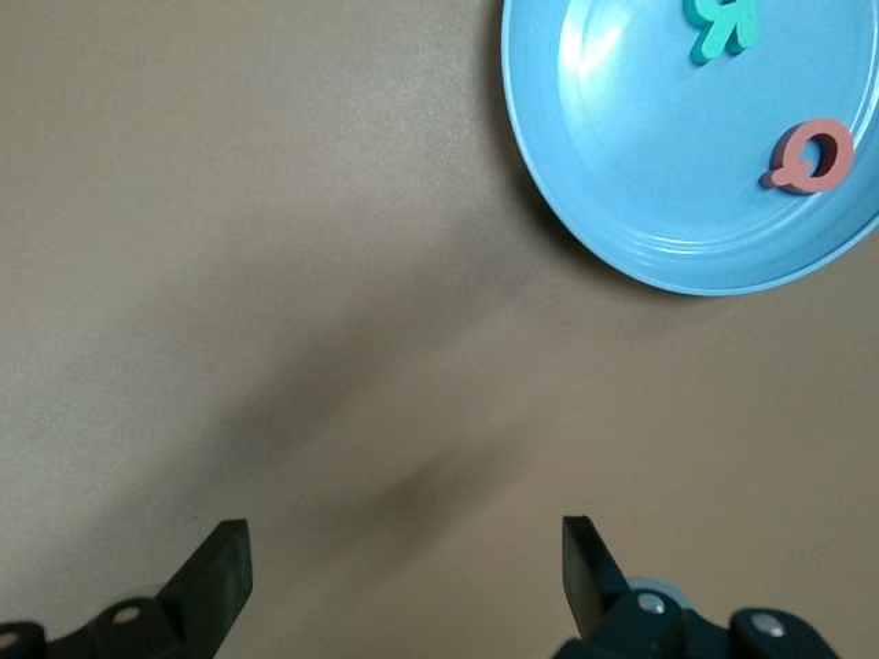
If you want to line up with the blue plate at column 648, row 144, is it a left or a right move?
right

Which direction, up or down in its own view, must the hand go to point right at the blue plate?
up

how far in front of the tool tip is the blue plate, along the approach
I need it in millimeters. Roughly is fine. Just the number.
82

